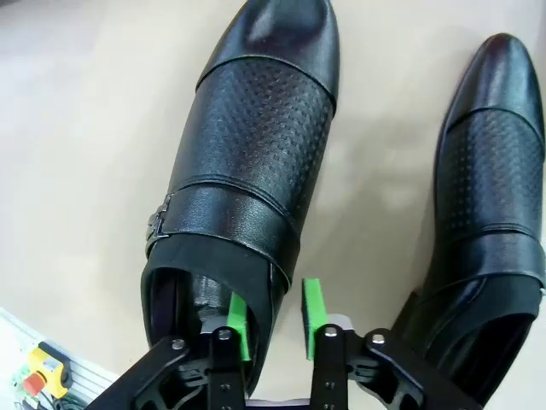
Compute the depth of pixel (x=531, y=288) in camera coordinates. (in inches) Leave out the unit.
4.2

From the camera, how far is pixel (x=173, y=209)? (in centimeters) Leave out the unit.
12.7

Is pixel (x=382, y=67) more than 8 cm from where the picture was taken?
Yes.

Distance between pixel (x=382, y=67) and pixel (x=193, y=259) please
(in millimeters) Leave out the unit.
168

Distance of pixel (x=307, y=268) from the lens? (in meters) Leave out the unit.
0.215

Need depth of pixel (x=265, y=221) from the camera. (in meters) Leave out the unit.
0.128

